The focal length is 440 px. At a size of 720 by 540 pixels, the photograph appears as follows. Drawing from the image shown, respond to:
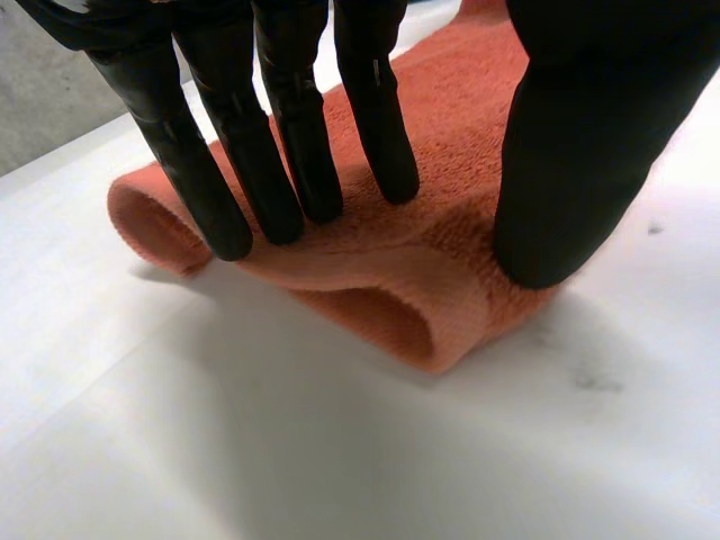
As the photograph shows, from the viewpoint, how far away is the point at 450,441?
0.503ft

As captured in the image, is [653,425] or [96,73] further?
[96,73]

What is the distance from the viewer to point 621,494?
0.131m

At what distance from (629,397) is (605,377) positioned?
0.39 inches

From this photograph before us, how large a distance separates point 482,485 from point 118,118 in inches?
25.66

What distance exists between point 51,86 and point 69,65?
0.036 metres

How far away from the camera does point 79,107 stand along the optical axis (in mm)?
587

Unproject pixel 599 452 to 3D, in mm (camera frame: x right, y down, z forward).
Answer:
(77, 58, 141)

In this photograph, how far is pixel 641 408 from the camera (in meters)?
0.149

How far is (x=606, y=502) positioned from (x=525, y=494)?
0.075 feet

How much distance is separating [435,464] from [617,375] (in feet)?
0.243

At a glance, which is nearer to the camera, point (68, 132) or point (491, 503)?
point (491, 503)

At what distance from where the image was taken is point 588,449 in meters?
0.143

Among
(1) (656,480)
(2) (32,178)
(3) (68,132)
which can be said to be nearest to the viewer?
(1) (656,480)

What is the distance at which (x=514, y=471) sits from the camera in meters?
0.142

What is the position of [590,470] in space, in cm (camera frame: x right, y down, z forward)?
(7.2, 6.2, 13.7)

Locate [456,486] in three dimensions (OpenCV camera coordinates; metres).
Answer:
(0.031, 0.069, 0.142)

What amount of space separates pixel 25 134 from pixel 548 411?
0.667 m

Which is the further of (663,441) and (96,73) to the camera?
(96,73)

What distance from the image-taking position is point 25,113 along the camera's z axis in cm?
54.6

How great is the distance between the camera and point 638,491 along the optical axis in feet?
0.429

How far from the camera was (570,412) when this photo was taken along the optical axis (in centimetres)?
15.3

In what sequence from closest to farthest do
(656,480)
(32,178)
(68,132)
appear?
(656,480) → (32,178) → (68,132)
